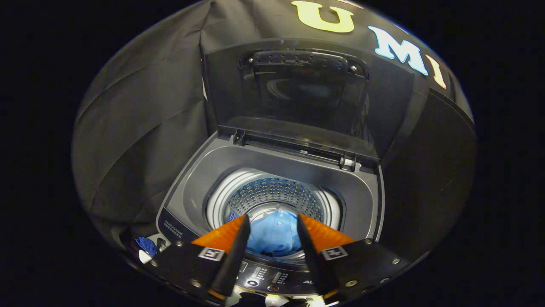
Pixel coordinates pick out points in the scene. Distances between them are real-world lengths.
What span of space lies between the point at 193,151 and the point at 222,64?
0.573 metres

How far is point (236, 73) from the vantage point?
0.631 feet

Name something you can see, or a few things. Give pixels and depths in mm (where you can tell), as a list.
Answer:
- top-loading washing machine [200,178]: 252 mm
- blue garment [272,234]

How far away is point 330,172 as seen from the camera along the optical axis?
238mm

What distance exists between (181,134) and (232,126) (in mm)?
448

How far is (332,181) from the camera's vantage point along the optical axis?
249mm

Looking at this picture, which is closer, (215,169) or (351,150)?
(351,150)

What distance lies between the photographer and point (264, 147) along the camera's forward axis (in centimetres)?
26.2

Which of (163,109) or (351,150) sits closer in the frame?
(351,150)

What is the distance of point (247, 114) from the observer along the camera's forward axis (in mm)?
252

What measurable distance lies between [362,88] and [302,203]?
26.7 centimetres

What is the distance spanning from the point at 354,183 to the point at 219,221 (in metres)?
0.284

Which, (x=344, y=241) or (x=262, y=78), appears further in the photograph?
(x=262, y=78)

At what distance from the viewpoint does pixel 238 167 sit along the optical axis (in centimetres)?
30.3

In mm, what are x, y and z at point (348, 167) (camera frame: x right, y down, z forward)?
(130, 17, 229)

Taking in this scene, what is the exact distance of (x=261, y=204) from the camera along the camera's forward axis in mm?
284

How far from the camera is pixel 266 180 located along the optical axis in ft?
0.955

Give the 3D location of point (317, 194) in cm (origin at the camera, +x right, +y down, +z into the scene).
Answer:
(8.5, 8.1, 26.8)
